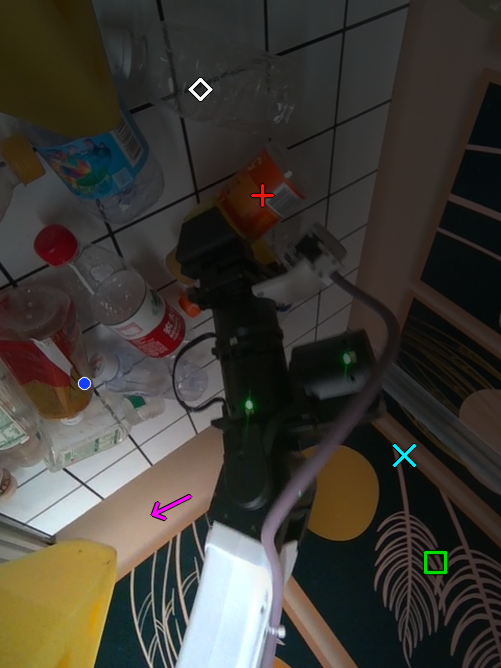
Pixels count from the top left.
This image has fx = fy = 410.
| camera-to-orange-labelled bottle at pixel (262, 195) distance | 0.35 metres |
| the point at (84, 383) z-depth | 0.42 metres |
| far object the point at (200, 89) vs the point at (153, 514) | the point at (153, 514) |
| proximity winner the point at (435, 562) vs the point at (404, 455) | the point at (435, 562) |
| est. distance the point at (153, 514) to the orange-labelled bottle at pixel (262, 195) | 0.66 metres |
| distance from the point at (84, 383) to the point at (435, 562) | 0.65 metres |
